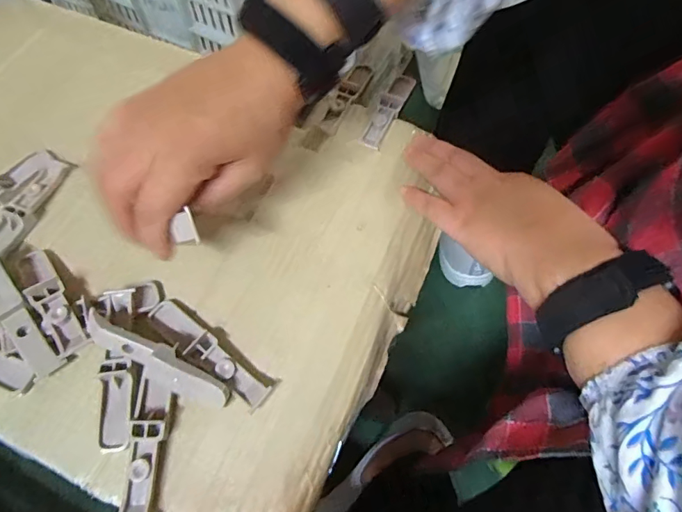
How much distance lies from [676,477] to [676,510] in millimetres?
11

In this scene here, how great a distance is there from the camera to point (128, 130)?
0.232 meters

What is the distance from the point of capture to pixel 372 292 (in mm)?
315

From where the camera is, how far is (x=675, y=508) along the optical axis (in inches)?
6.36

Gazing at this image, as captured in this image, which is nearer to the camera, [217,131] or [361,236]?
[217,131]

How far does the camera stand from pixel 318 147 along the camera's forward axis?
1.217 ft

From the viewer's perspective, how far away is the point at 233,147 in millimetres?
230

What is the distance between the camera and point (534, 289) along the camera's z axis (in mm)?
249

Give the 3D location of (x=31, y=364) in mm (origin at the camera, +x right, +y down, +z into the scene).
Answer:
(-196, 69, 270)

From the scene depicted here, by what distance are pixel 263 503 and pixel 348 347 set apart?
10.6 cm

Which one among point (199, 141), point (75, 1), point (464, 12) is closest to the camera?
point (199, 141)

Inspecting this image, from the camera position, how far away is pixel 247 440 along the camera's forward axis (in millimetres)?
267

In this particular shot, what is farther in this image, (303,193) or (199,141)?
(303,193)

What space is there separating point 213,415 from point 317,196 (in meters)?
0.176

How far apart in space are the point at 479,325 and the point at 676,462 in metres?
0.459

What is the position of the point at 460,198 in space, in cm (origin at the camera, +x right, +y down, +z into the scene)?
(8.2, -4.0, 30.6)

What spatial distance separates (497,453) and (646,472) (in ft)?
0.313

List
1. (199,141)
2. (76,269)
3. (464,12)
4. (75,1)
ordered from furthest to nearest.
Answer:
(75,1) → (76,269) → (464,12) → (199,141)

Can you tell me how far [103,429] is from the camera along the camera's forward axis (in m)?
0.261

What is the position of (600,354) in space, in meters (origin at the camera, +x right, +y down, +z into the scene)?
(0.120, 0.046, 0.208)

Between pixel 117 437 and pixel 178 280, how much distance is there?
0.107 meters

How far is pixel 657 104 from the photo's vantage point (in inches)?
13.20

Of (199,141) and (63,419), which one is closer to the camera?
(199,141)
